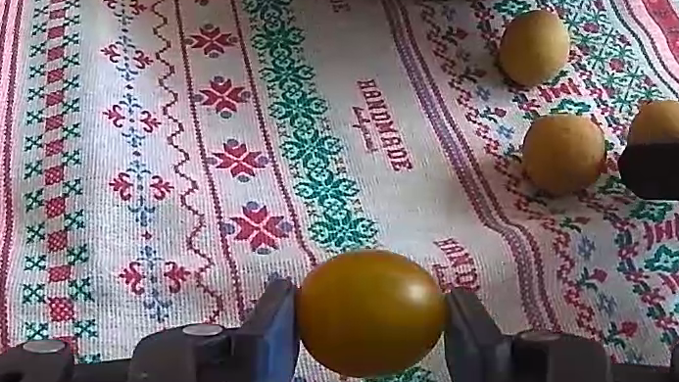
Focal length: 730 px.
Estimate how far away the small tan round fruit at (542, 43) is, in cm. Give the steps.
Actual span ≈ 2.8 cm
Endpoints: (499, 65), (568, 31)
Apparent span = √((568 − 499)² + (65 − 31)²) = 77 px
Distance from the camera = focal length × actual span / apparent span = 730 × 2.8 / 77 = 26.5 cm
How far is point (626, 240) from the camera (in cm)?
20.7
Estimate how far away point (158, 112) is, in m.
0.226
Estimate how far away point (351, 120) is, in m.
0.237
